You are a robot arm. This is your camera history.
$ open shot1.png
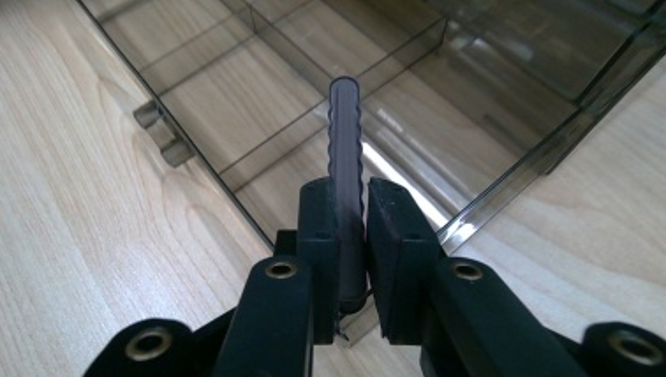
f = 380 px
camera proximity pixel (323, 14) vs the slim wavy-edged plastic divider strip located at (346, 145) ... The slim wavy-edged plastic divider strip located at (346, 145).
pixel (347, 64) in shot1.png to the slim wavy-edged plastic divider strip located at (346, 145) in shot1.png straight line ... 10.1cm.
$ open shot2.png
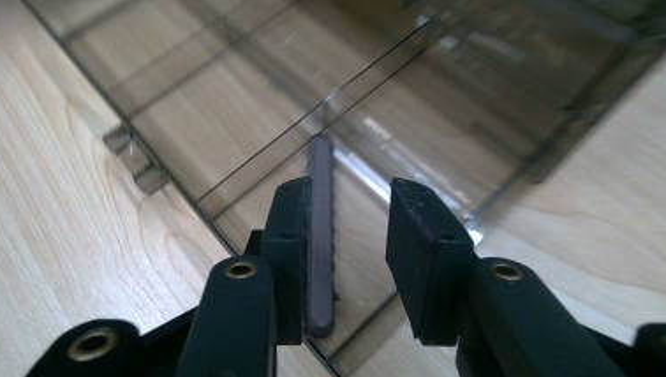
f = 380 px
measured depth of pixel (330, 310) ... 13.3cm.
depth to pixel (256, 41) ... 20.1cm.
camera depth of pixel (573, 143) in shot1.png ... 14.1cm.
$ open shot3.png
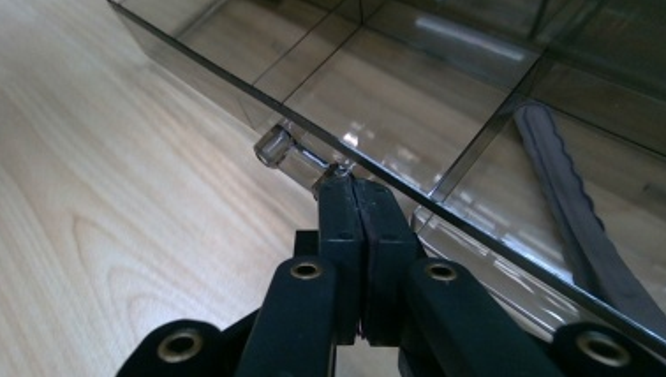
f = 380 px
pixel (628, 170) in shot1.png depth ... 16.5cm.
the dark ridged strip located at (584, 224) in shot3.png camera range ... 10.1cm.
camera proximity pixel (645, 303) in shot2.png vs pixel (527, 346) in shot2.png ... Pixel (527, 346) in shot2.png.
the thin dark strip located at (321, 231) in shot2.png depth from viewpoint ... 14.6cm.
